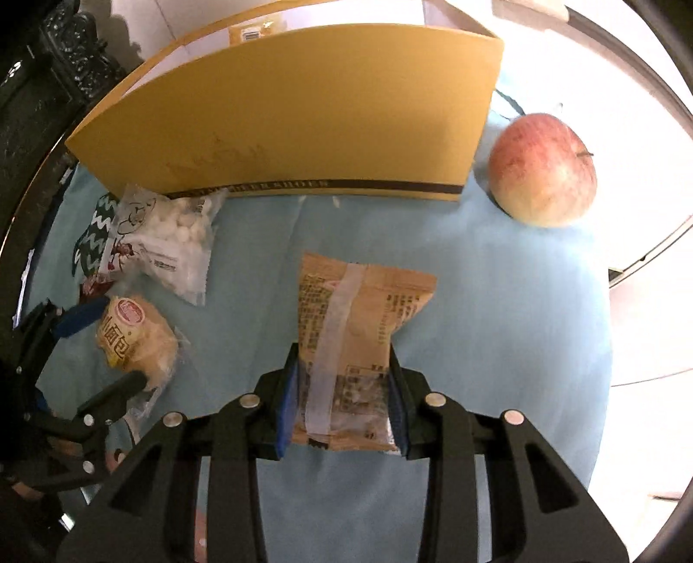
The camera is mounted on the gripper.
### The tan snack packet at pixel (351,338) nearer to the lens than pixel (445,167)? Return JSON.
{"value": true}

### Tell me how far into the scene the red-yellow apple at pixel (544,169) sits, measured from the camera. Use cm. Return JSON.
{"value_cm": 10.5}

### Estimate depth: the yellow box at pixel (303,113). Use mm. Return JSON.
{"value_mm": 114}

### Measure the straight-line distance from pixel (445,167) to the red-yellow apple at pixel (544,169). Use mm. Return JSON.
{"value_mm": 61}

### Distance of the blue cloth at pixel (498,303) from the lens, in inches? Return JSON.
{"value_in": 5.6}

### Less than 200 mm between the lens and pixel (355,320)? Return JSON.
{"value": true}

